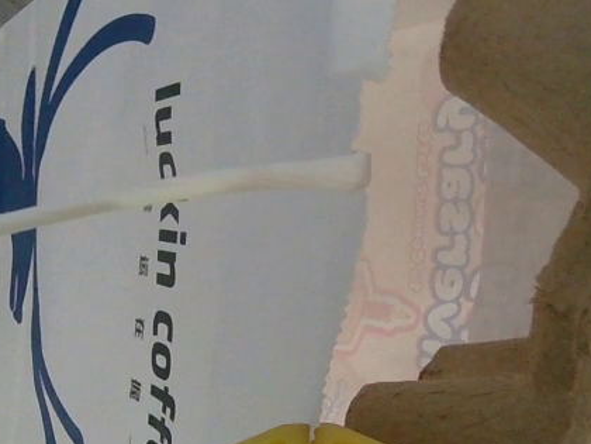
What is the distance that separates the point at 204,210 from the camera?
0.121 meters

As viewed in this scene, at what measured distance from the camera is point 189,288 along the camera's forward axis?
0.124 metres

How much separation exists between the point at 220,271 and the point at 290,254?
2.2cm

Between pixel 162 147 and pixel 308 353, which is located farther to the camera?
pixel 162 147

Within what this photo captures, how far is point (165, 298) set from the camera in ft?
0.432

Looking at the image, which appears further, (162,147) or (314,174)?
(162,147)

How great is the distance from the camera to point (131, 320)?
14.3cm

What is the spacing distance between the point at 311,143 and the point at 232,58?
3.2 centimetres

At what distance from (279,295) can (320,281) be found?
1.1cm

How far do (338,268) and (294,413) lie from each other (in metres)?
0.029

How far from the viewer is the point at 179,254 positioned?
128 millimetres

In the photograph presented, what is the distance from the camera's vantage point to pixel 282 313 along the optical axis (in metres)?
0.102

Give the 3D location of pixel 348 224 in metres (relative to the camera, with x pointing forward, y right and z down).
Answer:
(0.092, 0.009, 0.001)

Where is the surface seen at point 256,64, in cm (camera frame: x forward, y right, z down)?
(11.0, -0.8, -3.1)

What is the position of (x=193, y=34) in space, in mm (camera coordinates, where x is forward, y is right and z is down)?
(128, -23, -43)

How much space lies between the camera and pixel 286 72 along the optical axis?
10.4cm

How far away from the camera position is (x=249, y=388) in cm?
10.9

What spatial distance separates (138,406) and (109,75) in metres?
0.094

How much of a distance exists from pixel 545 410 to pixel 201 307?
71 mm

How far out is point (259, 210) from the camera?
0.107 m
